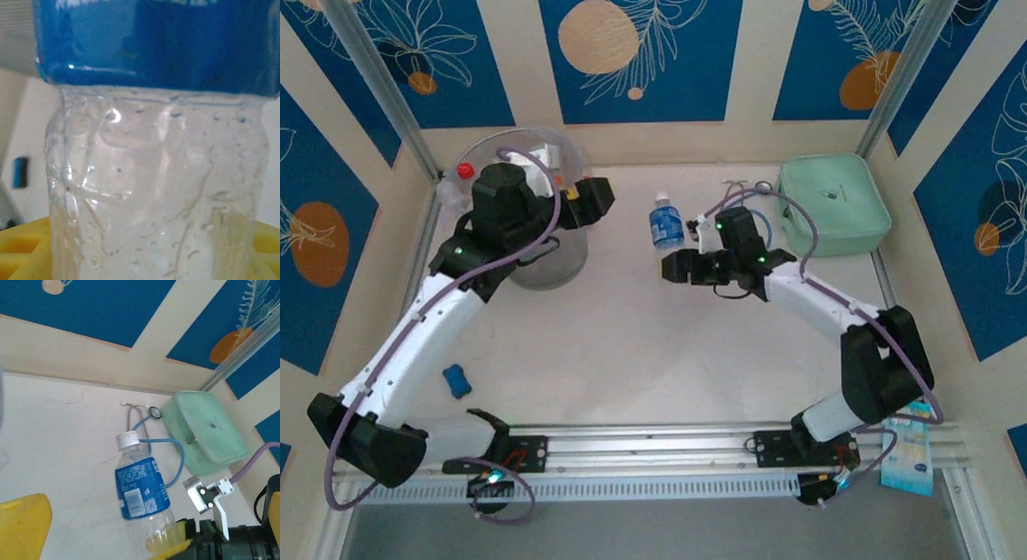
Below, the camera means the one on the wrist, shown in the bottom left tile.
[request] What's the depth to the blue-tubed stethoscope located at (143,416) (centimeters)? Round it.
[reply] 68
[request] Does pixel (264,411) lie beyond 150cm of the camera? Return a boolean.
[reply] false
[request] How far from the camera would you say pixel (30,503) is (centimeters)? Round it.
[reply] 9
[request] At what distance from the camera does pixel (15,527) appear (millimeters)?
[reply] 76
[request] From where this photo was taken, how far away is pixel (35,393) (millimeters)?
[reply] 538
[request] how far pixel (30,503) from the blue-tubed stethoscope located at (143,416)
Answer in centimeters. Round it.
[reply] 60
